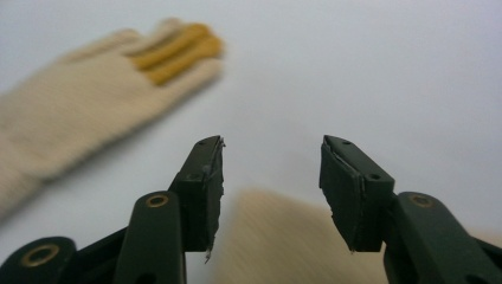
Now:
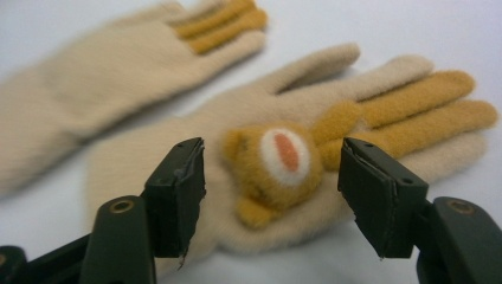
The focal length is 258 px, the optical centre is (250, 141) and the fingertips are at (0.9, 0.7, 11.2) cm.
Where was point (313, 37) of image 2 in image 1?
[270, 63]
